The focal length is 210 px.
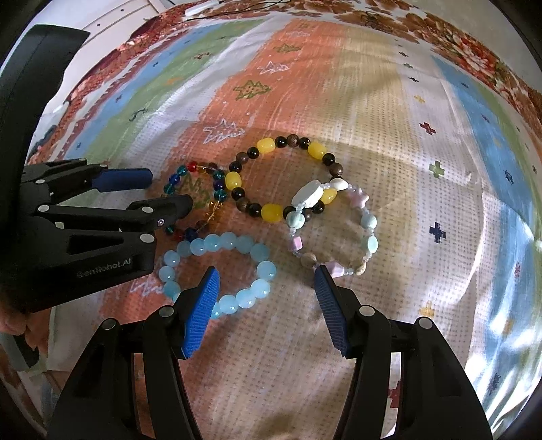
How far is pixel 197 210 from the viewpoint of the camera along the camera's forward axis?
149mm

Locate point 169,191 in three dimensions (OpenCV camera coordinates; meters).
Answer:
(-0.083, -0.025, 0.155)

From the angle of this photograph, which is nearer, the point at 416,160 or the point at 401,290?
the point at 401,290

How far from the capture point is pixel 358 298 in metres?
0.111

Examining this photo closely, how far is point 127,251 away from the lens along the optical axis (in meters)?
0.072

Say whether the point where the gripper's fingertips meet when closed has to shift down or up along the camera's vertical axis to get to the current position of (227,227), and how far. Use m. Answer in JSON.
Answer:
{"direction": "up", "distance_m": 0.033}

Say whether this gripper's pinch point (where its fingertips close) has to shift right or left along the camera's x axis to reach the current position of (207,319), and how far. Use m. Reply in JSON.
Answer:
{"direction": "left", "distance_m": 0.033}

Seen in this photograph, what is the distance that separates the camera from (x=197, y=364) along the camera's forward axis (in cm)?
10.5

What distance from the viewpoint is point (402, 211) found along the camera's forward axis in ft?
0.412

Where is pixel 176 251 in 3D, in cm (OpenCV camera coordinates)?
(-6.7, 2.1, 13.7)

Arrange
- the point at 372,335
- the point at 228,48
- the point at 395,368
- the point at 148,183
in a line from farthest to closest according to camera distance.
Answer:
the point at 228,48, the point at 148,183, the point at 395,368, the point at 372,335

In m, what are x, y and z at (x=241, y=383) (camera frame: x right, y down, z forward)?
(-0.018, 0.099, 0.098)

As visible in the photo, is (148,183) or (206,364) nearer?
(206,364)

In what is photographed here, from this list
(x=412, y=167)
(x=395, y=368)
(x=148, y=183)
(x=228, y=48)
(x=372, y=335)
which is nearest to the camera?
(x=372, y=335)

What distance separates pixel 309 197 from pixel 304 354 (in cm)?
9.6

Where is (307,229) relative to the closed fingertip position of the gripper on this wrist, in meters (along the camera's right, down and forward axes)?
(0.023, -0.031, 0.002)

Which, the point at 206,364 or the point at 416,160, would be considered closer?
the point at 206,364

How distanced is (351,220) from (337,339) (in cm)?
8.0

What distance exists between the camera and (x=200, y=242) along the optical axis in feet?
0.442

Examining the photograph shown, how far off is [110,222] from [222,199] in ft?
0.266

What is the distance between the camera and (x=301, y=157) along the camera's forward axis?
15.3cm

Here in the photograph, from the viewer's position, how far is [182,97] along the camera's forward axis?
0.684 ft

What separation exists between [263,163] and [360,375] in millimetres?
146

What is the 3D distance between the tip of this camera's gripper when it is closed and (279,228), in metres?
0.033

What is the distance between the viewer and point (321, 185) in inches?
5.06

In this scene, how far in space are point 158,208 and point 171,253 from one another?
1.41 inches

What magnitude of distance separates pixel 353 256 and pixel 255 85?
203mm
